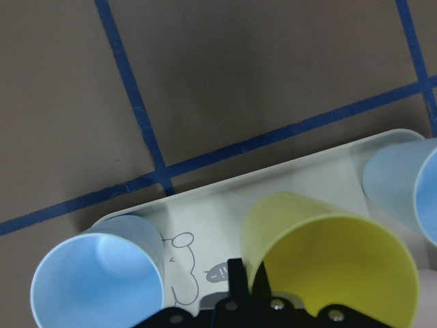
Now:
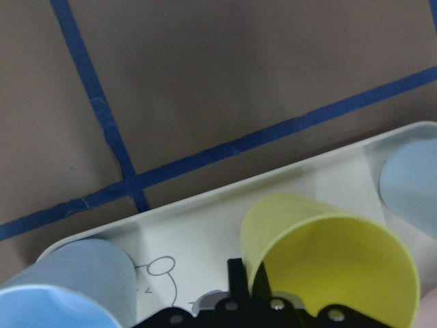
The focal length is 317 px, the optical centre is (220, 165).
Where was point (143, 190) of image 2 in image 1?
[171, 179]
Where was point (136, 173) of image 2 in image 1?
[166, 166]
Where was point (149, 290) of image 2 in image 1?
[173, 259]
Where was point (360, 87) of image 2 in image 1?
[346, 100]
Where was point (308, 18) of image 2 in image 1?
[304, 46]
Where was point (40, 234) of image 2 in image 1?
[91, 211]
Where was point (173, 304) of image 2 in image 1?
[191, 272]
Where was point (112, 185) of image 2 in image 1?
[147, 174]
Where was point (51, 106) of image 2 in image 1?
[104, 112]
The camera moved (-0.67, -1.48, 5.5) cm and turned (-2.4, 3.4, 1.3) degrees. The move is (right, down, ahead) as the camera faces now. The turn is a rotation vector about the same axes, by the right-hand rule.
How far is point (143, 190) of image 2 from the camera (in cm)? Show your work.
Same point in image 1: (171, 179)
Lens distortion: small
Without the rotation = (171, 179) rotated by (2.4, -3.4, -1.3) degrees = (152, 167)
Parallax in y = 167 - 190 = -23 px
Pixels from centre = 167 - 165 = 2 px
Depth = (focal length * move down - pixels from centre * move ahead) / parallax = (317 * (-1.48) - 2 * 5.5) / (-23) = (-469.16 - 11) / (-23) = -480.16 / (-23) = 20.9 cm
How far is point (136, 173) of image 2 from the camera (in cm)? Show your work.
Same point in image 1: (166, 166)
Lens distortion: small
Without the rotation = (166, 166) rotated by (2.4, -3.4, -1.3) degrees = (146, 154)
Parallax in y = 154 - 173 = -19 px
Pixels from centre = 154 - 165 = -11 px
Depth = (focal length * move down - pixels from centre * move ahead) / parallax = (317 * (-1.48) - (-11) * 5.5) / (-19) = (-469.16 - (-60.5)) / (-19) = -408.66 / (-19) = 21.5 cm
